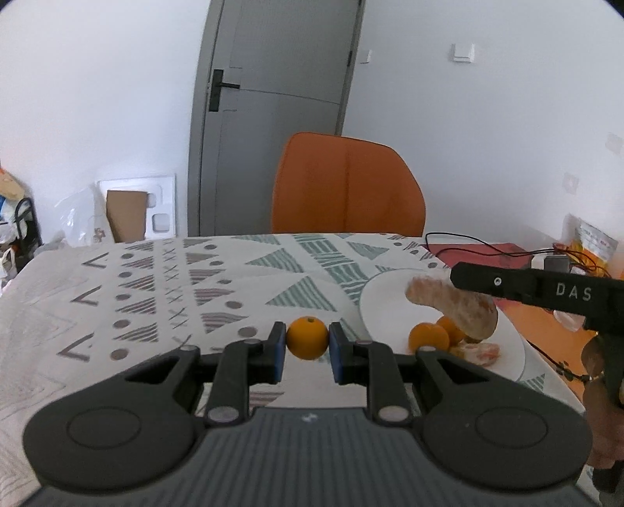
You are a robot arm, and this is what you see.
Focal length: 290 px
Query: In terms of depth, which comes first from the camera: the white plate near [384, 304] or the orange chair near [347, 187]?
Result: It's the white plate.
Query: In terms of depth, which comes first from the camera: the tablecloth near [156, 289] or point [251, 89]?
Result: It's the tablecloth near [156, 289].
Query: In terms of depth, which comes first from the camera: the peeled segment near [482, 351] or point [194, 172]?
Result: It's the peeled segment near [482, 351].
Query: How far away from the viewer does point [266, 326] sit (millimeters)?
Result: I'd estimate 286 millimeters.
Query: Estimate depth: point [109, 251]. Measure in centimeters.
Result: The depth is 35.4 centimeters.
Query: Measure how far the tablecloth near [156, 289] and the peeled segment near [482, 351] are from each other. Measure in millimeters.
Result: Approximately 373 millimeters.
